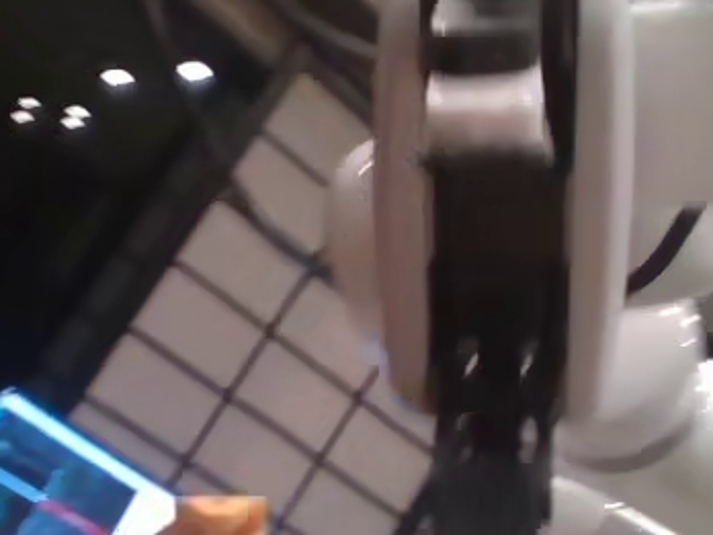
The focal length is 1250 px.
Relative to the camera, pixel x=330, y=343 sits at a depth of 336 cm.
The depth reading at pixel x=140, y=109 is 330 cm.
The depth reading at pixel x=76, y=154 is 322 cm.
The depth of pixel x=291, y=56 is 348 cm.
